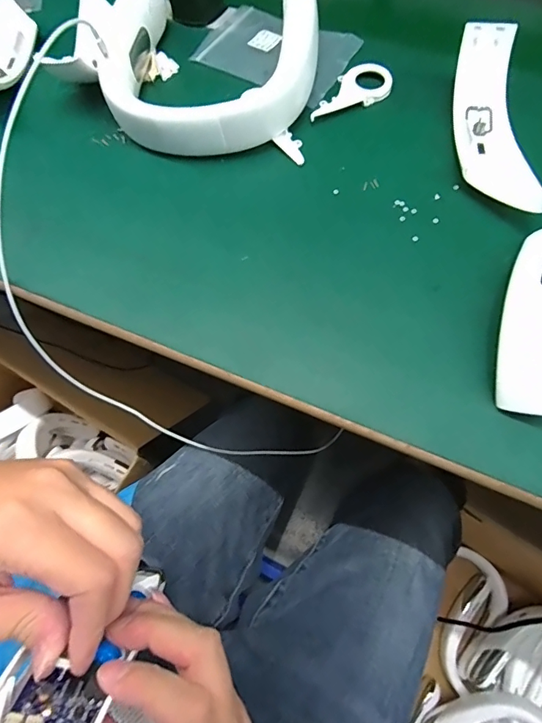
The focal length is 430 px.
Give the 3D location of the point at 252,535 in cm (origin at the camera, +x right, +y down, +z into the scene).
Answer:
(-2.0, 19.0, 48.0)

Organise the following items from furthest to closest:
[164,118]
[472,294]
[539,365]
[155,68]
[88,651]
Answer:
1. [155,68]
2. [164,118]
3. [472,294]
4. [539,365]
5. [88,651]

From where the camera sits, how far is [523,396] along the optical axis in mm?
267

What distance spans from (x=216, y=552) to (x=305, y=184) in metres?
0.361

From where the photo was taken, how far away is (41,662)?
0.631ft

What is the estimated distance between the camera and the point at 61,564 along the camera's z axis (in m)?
0.186

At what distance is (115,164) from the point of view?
39.8 cm

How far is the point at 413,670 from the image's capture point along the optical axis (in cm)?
40.7

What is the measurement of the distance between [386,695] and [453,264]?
371mm

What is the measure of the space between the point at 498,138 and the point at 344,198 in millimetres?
146

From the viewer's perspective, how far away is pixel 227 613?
44.0cm

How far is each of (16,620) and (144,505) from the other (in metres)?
0.250

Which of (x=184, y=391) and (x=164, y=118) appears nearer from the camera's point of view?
(x=164, y=118)

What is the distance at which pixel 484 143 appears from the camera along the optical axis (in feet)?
1.195

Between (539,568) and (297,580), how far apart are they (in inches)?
23.87

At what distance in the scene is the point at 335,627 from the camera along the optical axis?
40.5 centimetres

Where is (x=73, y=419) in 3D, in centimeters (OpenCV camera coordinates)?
(-41.8, 12.2, 93.3)

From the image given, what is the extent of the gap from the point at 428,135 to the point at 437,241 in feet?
0.360

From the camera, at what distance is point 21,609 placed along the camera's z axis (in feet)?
0.655

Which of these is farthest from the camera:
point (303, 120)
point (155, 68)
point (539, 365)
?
point (155, 68)

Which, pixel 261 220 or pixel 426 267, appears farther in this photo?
pixel 261 220

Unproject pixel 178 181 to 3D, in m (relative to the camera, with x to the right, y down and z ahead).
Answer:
(-0.086, -0.167, 0.399)
